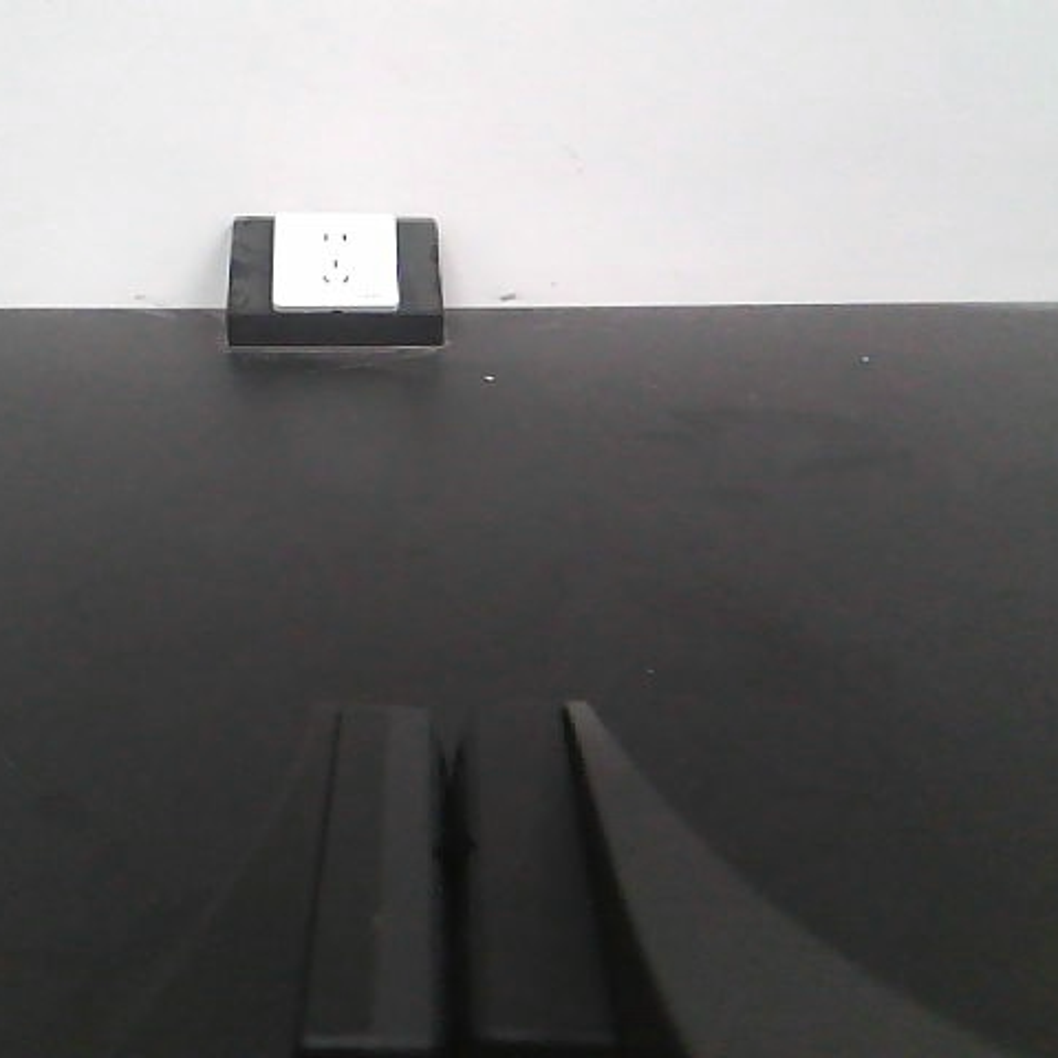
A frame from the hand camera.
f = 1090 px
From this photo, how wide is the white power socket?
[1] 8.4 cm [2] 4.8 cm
[1] 8.4 cm
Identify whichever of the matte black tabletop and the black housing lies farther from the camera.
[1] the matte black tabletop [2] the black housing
[2] the black housing
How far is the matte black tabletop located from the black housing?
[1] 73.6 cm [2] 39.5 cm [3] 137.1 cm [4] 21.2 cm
[2] 39.5 cm
